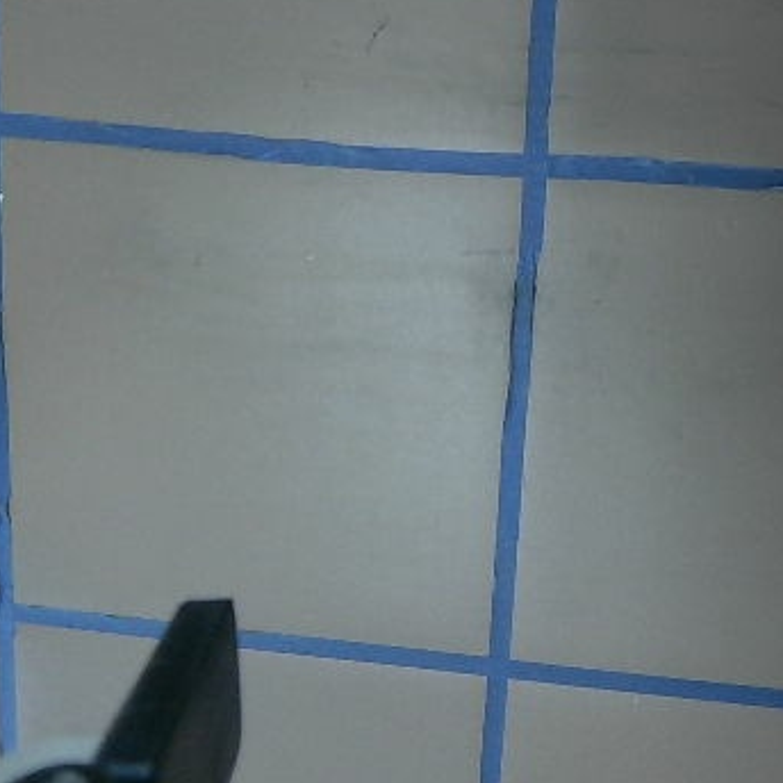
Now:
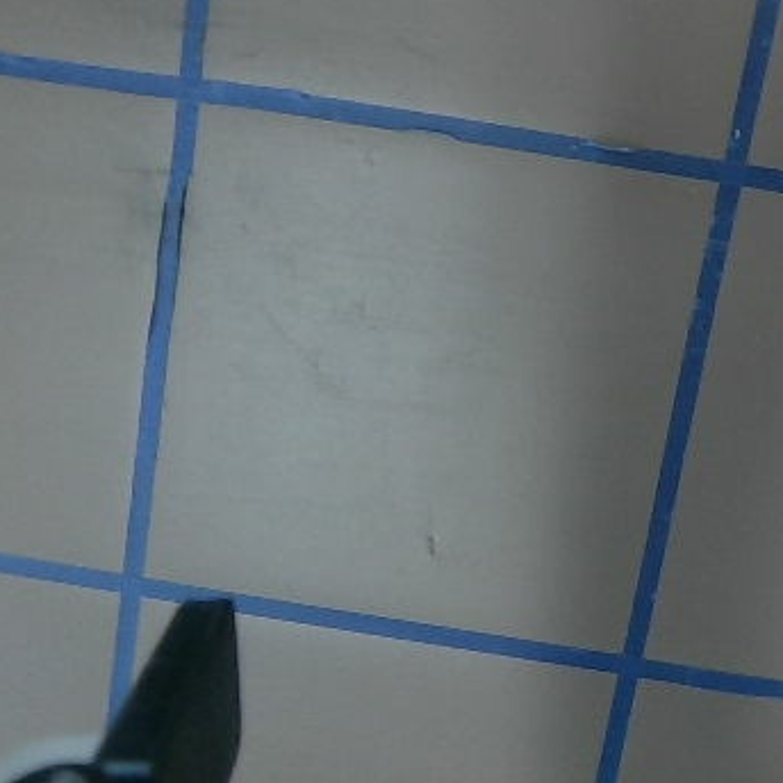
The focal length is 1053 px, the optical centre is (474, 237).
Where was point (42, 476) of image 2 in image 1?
[402, 566]
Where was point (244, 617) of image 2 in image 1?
[613, 694]
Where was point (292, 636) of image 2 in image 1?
[665, 710]
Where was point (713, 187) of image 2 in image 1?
out of view
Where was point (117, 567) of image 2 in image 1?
[482, 651]
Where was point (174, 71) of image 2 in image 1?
[518, 149]
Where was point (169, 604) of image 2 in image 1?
[535, 684]
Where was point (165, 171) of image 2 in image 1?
[514, 252]
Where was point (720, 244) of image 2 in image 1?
out of view
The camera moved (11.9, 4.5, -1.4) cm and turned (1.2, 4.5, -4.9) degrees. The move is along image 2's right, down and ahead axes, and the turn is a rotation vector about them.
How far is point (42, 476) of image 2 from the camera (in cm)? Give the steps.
Match in image 1: (402, 566)
Lens distortion: small
Corrected for the turn = (402, 566) rotated by (-1.2, -4.5, 4.9) degrees = (288, 583)
Shift in x = 288 - 42 = 246 px
Pixels from centre = 288 - 474 = -186 px
Depth = (focal length × move right - pixels from centre × move ahead) / shift = (1053 × 11.9 - (-186) × (-1.4)) / 246 = (12530.7 - 260.4) / 246 = 12270.3 / 246 = 49.9 cm
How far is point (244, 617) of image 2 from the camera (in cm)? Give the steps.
Match in image 1: (613, 694)
Lens distortion: small
Corrected for the turn = (613, 694) rotated by (-1.2, -4.5, 4.9) degrees = (490, 724)
Shift in x = 490 - 244 = 246 px
Pixels from centre = 490 - 474 = 16 px
Depth = (focal length × move right - pixels from centre × move ahead) / shift = (1053 × 11.9 - 16 × (-1.4)) / 246 = (12530.7 - (-22.4)) / 246 = 12553.1 / 246 = 51.0 cm
